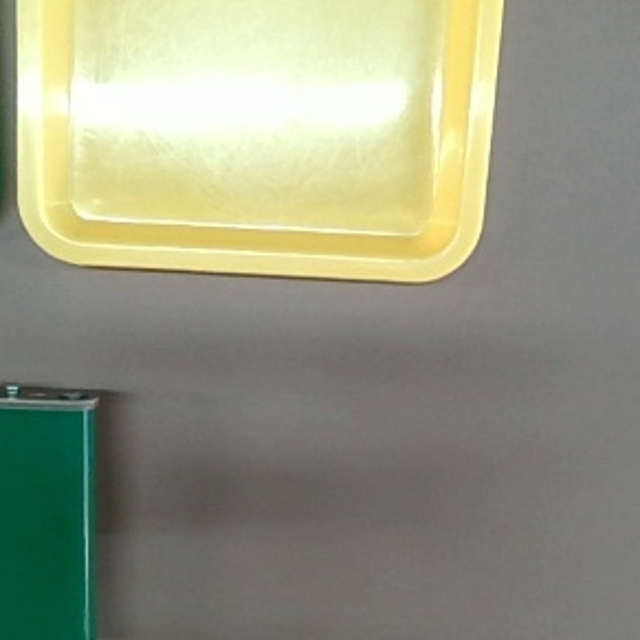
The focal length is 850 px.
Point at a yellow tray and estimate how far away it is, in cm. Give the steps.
Pixel: (258, 23)
Edge pixels: (18, 61), (495, 61)
Apparent size = 495 − 18 = 477 px
Real size ≈ 26.3 cm
Depth = focal length × real size ÷ apparent size = 850 × 26.3 ÷ 477 = 46.9 cm
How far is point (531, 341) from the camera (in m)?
0.528
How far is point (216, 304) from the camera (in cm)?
52.0
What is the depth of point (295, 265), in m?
0.491
